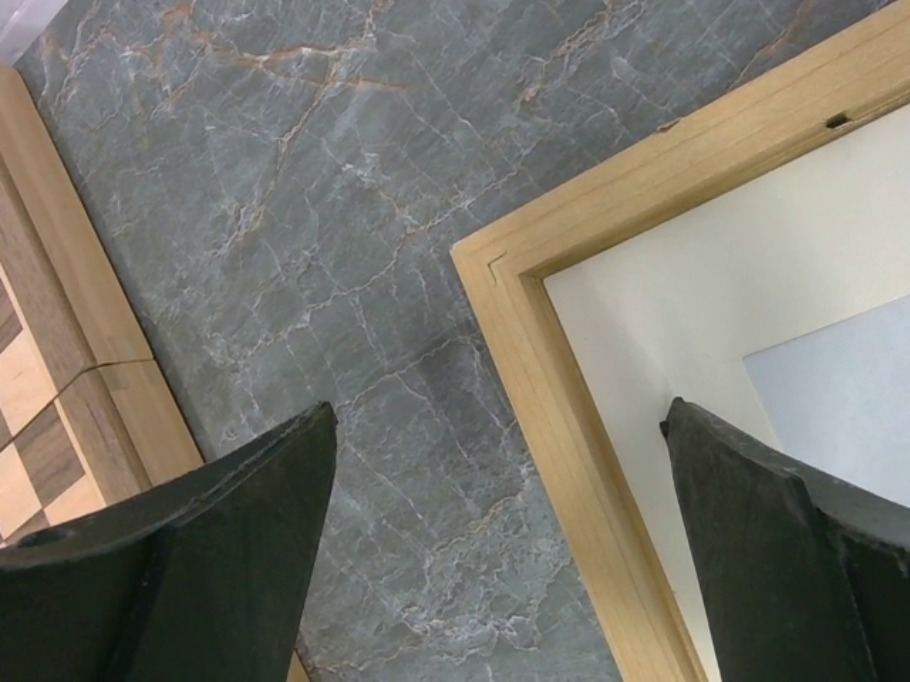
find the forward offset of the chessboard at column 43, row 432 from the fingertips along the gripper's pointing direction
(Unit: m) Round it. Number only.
0.04

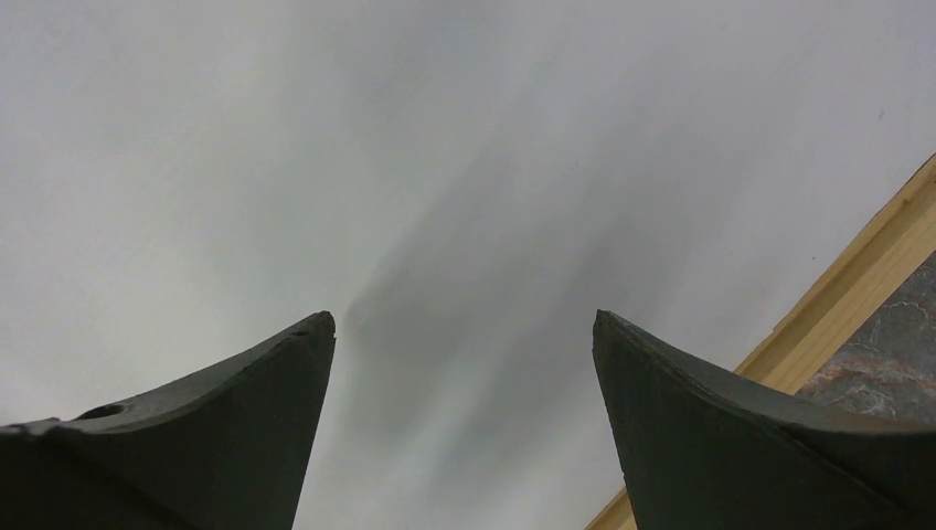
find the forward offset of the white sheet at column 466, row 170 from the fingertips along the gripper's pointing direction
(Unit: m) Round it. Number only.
0.05

